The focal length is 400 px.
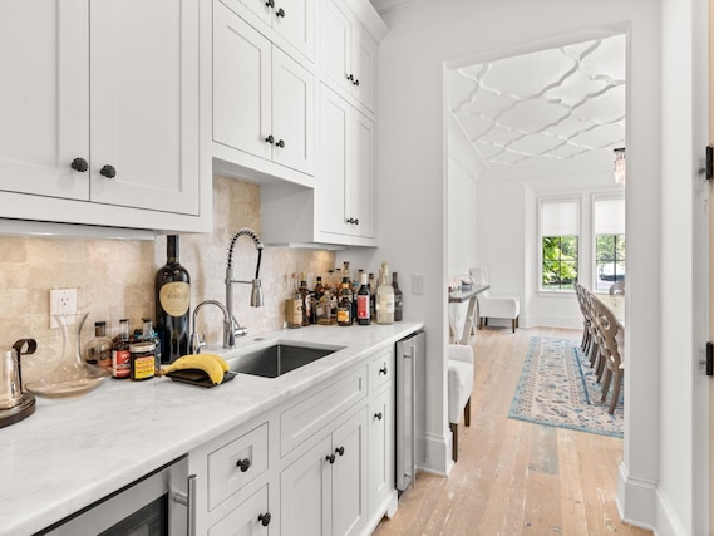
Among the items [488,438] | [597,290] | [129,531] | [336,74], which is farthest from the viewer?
[597,290]

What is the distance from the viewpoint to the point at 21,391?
3.44 feet

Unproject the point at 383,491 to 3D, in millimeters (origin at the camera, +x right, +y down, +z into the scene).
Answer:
(129, 1083, 1922)

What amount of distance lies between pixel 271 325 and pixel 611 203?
706cm

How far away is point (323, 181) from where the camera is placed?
2002 millimetres

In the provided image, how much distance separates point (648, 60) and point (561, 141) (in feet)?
13.0

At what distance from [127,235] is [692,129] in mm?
1982

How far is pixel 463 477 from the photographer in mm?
2362

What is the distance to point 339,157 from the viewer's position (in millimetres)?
2147

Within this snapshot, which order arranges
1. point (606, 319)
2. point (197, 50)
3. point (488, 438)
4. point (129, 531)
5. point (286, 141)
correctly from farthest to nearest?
point (606, 319) → point (488, 438) → point (286, 141) → point (197, 50) → point (129, 531)

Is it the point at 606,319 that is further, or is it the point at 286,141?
the point at 606,319

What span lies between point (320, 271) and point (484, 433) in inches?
69.1

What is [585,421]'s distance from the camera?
3.16 metres

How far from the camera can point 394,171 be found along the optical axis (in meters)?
2.52

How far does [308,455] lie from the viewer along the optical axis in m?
1.33

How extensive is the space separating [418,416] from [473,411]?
134cm

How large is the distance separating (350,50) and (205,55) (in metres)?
1.14

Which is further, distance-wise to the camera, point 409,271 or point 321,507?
point 409,271

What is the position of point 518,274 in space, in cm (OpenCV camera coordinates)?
(299, 12, 726)

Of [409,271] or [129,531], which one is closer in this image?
[129,531]

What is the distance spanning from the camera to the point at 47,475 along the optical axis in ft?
2.36

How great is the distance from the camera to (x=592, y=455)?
2.62m

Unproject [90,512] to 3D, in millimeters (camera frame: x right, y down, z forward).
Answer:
(-477, 439, 723)
